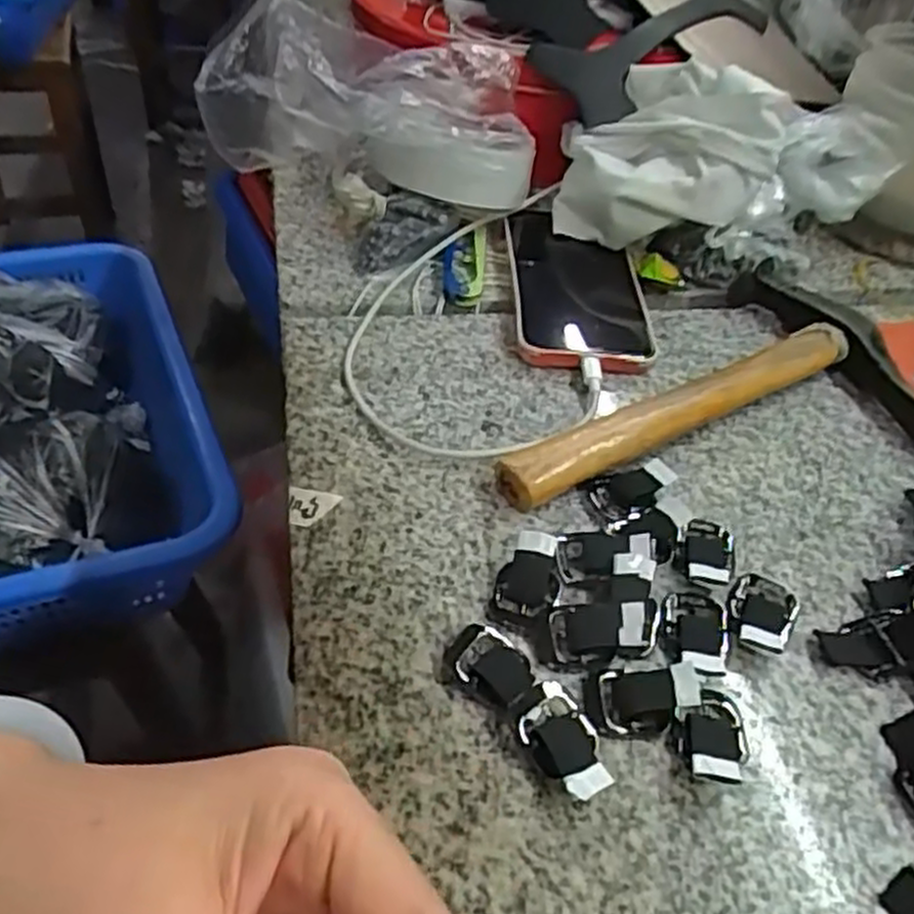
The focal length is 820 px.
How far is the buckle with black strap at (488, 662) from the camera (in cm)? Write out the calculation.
Edges: (447, 646), (532, 690)
Physical size ≈ 3.5 cm
Size in the image = √((532 - 447)² + (690 - 646)²) = 96 px
Depth = focal length × physical size / size in the image = 820 × 3.5 / 96 = 29.9 cm
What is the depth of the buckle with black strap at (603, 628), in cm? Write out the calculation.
Edges: (548, 634), (658, 624)
Physical size ≈ 4.1 cm
Size in the image = √((658 - 548)² + (634 - 624)²) = 110 px
Depth = focal length × physical size / size in the image = 820 × 4.1 / 110 = 30.6 cm
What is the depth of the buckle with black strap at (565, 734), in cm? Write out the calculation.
Edges: (533, 687), (608, 788)
Physical size ≈ 4.2 cm
Size in the image = √((608 - 533)² + (788 - 687)²) = 126 px
Depth = focal length × physical size / size in the image = 820 × 4.2 / 126 = 27.3 cm
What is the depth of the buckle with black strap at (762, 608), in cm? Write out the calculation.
Edges: (727, 601), (794, 626)
Physical size ≈ 2.8 cm
Size in the image = √((794 - 727)² + (626 - 601)²) = 72 px
Depth = focal length × physical size / size in the image = 820 × 2.8 / 72 = 31.9 cm
